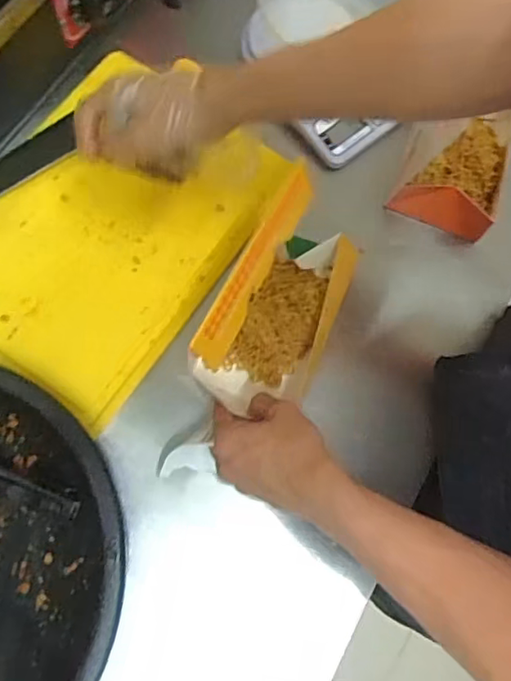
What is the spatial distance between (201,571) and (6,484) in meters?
0.269

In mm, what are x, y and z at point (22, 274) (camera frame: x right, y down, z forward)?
(-224, -65, 547)

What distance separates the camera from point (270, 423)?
1.470ft

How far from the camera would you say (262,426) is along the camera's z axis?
0.447m

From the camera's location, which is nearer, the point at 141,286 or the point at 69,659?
the point at 69,659

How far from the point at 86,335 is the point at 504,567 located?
393 millimetres

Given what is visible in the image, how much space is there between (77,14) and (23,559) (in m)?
0.505

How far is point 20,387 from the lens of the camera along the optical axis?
493mm

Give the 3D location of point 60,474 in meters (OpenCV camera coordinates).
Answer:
(-0.163, 0.111, 0.491)

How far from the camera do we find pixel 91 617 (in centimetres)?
46.4

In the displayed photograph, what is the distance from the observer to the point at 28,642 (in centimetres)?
46.6

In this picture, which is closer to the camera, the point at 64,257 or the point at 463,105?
the point at 463,105

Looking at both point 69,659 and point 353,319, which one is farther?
point 353,319

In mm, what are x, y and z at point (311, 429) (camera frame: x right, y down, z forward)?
(45, 69, 446)

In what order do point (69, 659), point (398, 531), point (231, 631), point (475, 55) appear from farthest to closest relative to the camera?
point (231, 631), point (69, 659), point (398, 531), point (475, 55)

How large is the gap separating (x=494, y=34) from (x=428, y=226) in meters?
0.306

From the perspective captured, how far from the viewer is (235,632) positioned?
617 millimetres

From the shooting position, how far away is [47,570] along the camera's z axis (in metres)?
0.477

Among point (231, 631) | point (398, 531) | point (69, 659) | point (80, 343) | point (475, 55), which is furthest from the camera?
point (231, 631)

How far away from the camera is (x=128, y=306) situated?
1.792 ft

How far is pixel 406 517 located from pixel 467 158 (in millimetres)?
387

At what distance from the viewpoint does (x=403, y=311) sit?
1.866 ft

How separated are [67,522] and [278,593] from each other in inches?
11.16
